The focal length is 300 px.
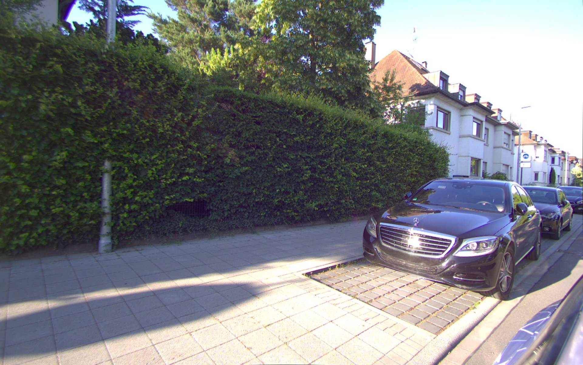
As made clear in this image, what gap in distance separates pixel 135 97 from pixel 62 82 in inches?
36.3

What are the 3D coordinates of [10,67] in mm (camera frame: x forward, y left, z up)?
(3731, 3436, 1327)

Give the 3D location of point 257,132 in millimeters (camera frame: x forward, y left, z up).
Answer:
(6291, 619, 925)

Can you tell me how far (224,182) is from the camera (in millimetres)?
6117

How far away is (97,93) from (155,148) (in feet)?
3.65

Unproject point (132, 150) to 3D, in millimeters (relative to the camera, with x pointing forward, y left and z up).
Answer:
(4882, 2510, 442)

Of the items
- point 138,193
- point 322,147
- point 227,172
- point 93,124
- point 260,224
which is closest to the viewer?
point 93,124

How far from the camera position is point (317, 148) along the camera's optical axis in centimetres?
746

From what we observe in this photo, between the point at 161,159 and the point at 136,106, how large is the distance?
90 cm

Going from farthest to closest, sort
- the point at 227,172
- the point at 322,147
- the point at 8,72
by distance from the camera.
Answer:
1. the point at 322,147
2. the point at 227,172
3. the point at 8,72

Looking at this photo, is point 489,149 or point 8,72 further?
point 489,149

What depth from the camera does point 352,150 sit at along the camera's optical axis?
331 inches

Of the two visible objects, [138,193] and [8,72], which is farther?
[138,193]

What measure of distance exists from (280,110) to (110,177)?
3.61m

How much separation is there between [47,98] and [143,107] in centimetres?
122

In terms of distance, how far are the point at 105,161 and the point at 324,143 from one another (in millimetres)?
4699

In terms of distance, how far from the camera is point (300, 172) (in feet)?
23.6

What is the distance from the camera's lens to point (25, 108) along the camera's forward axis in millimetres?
3900

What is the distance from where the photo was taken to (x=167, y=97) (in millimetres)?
5101

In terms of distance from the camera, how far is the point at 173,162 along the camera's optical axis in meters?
5.30

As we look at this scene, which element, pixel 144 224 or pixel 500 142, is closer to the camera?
pixel 144 224

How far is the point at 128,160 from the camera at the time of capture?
4805 mm

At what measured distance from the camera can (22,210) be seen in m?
3.99
